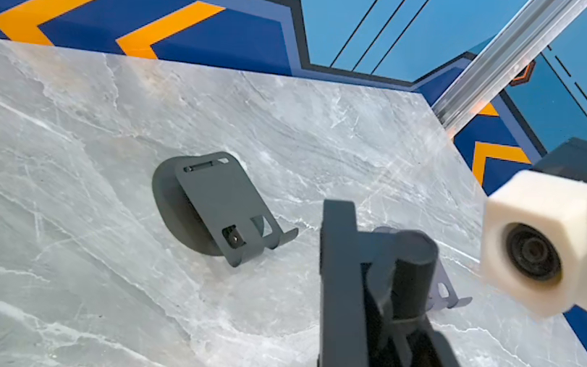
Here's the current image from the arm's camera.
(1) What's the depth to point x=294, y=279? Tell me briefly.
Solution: Somewhere near 36.4 cm.
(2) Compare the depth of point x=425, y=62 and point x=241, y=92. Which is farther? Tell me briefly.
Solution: Point x=425, y=62 is the farther one.
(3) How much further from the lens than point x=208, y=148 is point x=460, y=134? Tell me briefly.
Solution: 33.5 cm more distance.
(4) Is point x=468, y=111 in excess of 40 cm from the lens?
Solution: yes
